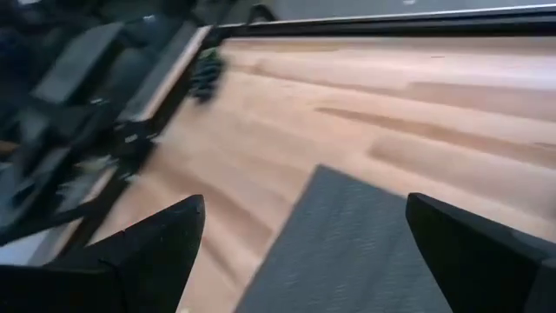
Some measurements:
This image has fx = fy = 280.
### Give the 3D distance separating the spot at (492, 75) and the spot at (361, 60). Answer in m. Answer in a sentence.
The spot at (492, 75) and the spot at (361, 60) are 0.171 m apart.

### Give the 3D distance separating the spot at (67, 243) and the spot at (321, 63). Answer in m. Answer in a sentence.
The spot at (67, 243) and the spot at (321, 63) are 0.715 m apart.

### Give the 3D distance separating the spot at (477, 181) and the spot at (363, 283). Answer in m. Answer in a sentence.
The spot at (477, 181) and the spot at (363, 283) are 0.149 m apart.

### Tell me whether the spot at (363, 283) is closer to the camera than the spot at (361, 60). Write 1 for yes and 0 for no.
1

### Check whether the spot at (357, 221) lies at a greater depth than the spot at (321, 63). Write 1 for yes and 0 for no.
0

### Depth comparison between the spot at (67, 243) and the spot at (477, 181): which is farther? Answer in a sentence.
In this photo, of the spot at (67, 243) and the spot at (477, 181), the more distant one is the spot at (67, 243).

